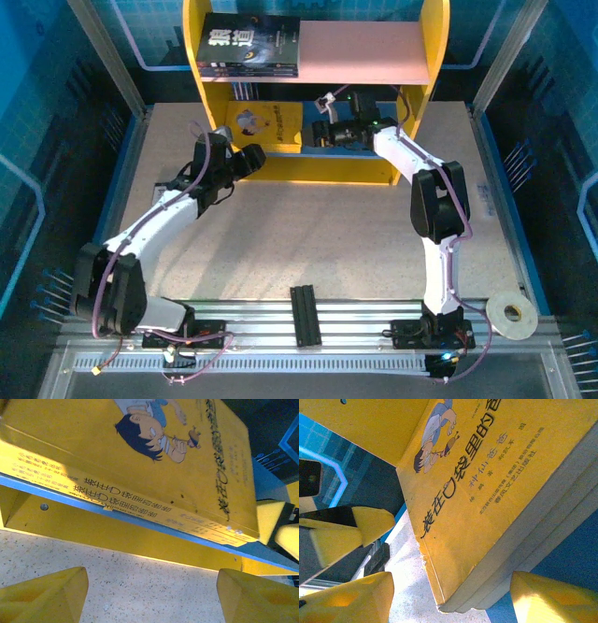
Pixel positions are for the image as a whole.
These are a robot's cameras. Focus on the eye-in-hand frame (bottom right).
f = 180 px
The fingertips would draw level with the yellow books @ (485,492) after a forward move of 19 mm.
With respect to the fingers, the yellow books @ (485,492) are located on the right.
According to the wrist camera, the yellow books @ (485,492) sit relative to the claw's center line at 41 mm up.
